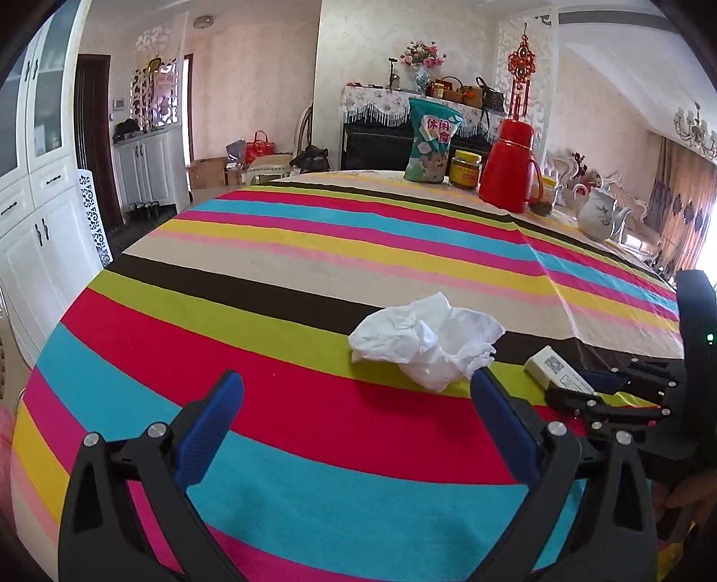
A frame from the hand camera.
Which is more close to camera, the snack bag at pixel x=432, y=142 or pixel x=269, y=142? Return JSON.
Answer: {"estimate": "snack bag at pixel x=432, y=142"}
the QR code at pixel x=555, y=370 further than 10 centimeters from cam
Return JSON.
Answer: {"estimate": true}
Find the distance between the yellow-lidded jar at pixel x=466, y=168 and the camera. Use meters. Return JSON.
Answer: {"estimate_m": 0.648}
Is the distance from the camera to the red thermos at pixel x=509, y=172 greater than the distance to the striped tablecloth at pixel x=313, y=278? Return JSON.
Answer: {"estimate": true}
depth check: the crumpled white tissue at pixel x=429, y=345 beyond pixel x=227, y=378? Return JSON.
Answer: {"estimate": true}
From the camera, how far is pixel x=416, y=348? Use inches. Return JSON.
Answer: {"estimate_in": 6.5}
